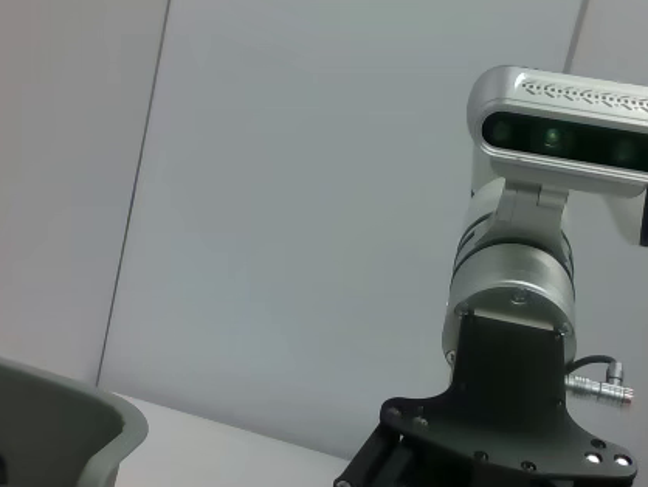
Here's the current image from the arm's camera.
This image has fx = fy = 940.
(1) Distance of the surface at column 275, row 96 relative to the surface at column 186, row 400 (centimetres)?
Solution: Approximately 32 cm.
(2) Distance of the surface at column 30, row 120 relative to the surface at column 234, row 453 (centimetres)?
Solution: Approximately 35 cm.
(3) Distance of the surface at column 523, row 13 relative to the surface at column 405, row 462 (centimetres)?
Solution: Approximately 59 cm.
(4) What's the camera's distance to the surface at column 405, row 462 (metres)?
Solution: Somewhere near 0.36 m.
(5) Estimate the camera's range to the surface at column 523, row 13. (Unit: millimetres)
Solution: 847 mm or so.
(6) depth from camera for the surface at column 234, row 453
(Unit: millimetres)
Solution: I'd say 858 mm.
